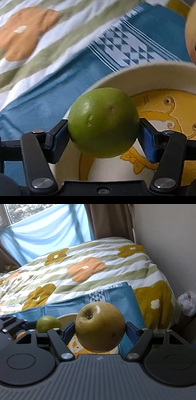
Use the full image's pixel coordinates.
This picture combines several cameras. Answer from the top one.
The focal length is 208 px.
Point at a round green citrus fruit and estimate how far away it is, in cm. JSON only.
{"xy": [103, 122], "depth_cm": 11.8}
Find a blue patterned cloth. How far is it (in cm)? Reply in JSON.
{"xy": [135, 48], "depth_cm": 27.8}
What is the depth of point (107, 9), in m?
0.660
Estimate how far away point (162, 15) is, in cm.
30.2
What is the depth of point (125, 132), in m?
0.121
